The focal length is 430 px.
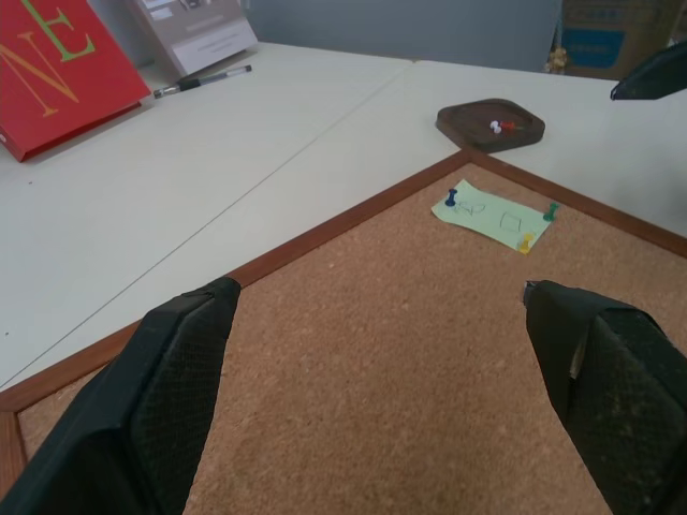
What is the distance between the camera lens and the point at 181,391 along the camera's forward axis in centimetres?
7.0

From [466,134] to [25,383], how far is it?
0.385 metres

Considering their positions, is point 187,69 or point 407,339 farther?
point 187,69

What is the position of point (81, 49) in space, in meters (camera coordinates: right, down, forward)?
(-0.301, -0.239, 0.477)

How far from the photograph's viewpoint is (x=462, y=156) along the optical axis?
381mm

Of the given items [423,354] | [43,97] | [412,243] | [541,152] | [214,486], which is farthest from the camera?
[43,97]

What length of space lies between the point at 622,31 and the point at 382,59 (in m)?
0.655

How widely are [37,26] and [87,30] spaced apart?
0.051 meters

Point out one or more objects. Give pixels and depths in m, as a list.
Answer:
- red pushpin (508, 126): 0.407 m

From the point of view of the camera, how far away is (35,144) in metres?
0.436

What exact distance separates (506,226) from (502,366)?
0.119 meters

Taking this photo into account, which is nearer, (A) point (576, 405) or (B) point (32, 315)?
(A) point (576, 405)

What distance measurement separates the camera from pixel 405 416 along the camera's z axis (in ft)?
0.659

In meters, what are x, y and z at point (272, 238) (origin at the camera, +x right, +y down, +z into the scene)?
(-0.054, -0.015, 0.318)

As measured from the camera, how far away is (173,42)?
57.0 cm

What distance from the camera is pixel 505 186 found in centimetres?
34.4

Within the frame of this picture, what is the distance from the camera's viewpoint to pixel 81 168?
421 millimetres

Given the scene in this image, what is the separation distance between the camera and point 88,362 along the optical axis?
0.766ft
